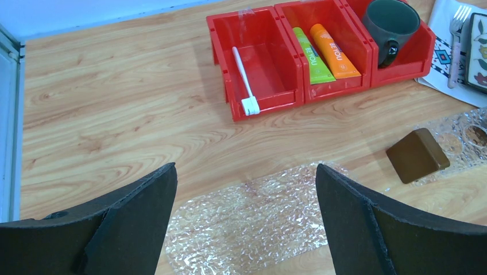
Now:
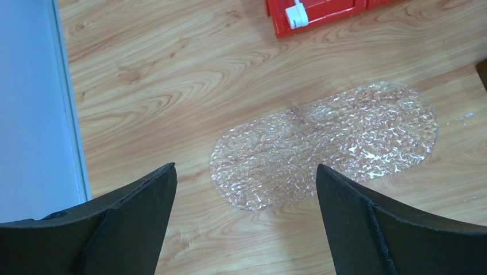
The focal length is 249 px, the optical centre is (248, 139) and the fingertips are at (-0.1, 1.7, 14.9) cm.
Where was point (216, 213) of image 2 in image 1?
out of view
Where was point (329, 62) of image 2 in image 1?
[277, 143]
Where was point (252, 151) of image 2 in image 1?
[208, 222]
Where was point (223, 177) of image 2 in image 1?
[178, 249]
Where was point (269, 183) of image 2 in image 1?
[224, 255]
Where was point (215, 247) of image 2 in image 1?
out of view
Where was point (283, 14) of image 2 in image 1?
[239, 103]
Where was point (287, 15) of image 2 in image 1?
[242, 104]
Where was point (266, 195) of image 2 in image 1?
[221, 268]
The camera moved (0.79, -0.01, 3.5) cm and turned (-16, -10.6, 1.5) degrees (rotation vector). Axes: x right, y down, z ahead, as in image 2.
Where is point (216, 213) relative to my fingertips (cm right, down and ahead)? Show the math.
In image 1: out of view, so can't triangulate
Depth ≈ 33.2 cm
Right of the camera = (x - centre x) · depth / focal length = (216 - 248) · 33.2 / 249 = -4.3 cm
Down from the camera = (y - centre y) · depth / focal length = (213 - 139) · 33.2 / 249 = 9.9 cm
Offset = (right, down, depth) - fingertips = (-4.3, 9.9, 33.2) - (-0.1, 1.7, 14.9) = (-4.2, 8.2, 18.3) cm
Between the fingers? no
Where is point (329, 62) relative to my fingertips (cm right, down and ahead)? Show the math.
In image 1: (277, 143)
Lens distortion: small
With the camera's turn undone = (277, 143) rotated by (16, 10.6, -1.5) degrees = (327, 69)
Shift in y = 69 - 62 = 7 px, too small to triangulate
Depth ≈ 34.1 cm
Right of the camera ≈ 11.3 cm
Down from the camera ≈ -10.7 cm
Offset = (right, down, depth) - fingertips = (11.3, -10.7, 34.1) - (-0.1, 1.7, 14.9) = (11.4, -12.4, 19.2) cm
Between the fingers? no
